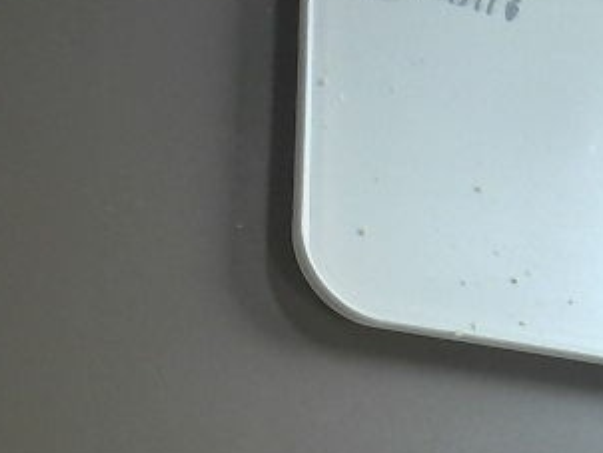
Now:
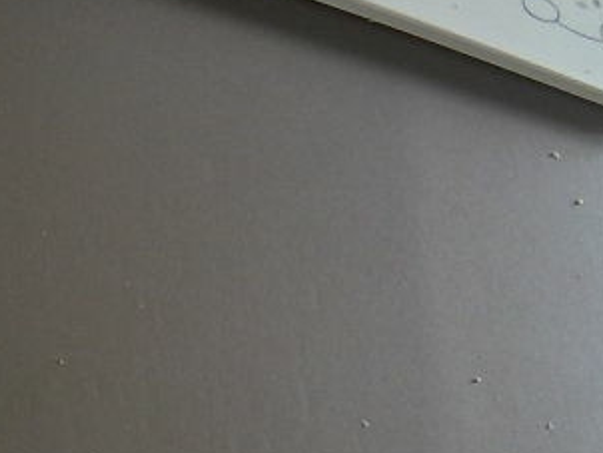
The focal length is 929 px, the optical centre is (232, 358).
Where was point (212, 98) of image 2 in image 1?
out of view
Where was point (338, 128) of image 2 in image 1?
out of view
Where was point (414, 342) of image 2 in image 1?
out of view
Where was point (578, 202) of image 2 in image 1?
out of view
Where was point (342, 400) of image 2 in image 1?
out of view
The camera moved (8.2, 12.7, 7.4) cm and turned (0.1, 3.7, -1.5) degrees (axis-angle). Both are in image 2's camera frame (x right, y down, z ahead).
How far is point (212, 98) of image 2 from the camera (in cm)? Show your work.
In image 1: out of view, so can't triangulate
Estimated depth ~ 29.9 cm
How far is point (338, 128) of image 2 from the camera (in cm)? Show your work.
In image 1: out of view, so can't triangulate
Estimated depth ~ 31.8 cm
